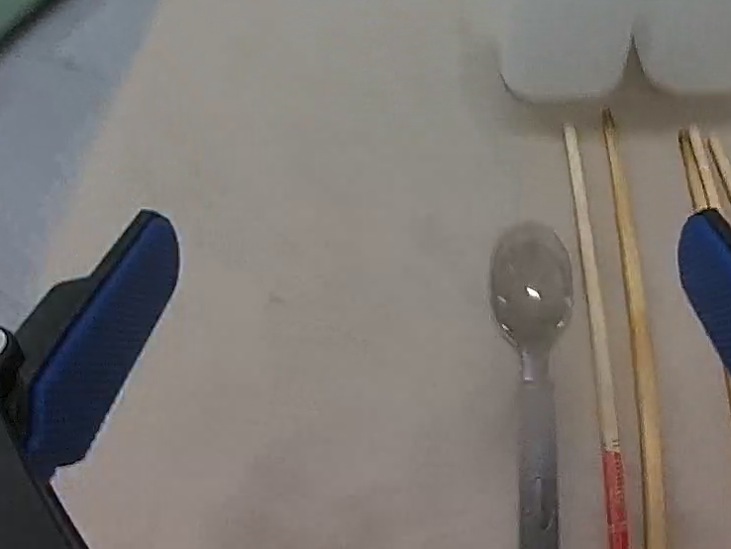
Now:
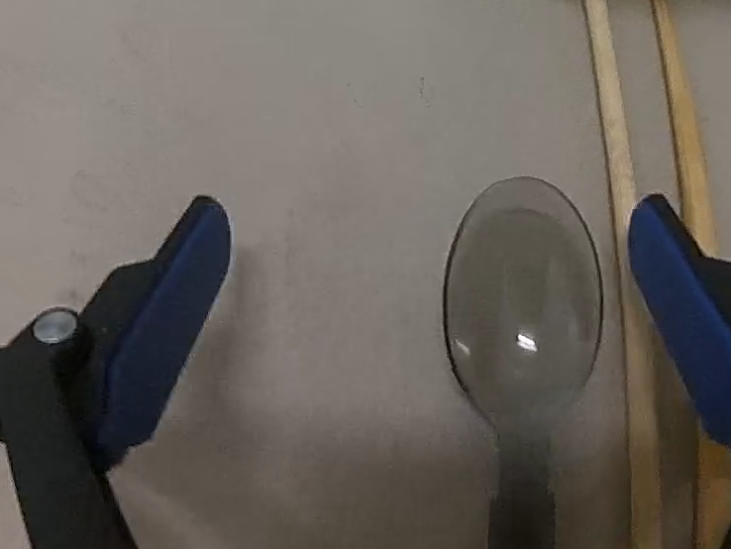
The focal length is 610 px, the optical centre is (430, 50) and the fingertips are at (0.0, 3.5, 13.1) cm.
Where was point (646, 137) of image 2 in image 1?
[600, 206]
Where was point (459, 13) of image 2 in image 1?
[494, 149]
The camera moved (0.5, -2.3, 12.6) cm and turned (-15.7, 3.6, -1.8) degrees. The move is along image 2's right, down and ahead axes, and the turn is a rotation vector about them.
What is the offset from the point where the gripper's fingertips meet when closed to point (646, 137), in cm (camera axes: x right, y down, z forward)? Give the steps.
Same point in image 1: (600, 206)
Lens distortion: too large to triangulate
Estimated depth: about 13.9 cm
Right of the camera: about 5.2 cm
Down from the camera: about 2.1 cm
From the fingertips = (right, down, depth) - fingertips = (5.2, 2.1, 13.9) - (0.0, 3.5, 13.1) = (5.2, -1.4, 0.8) cm
Would the fingertips close on that exact spot? no
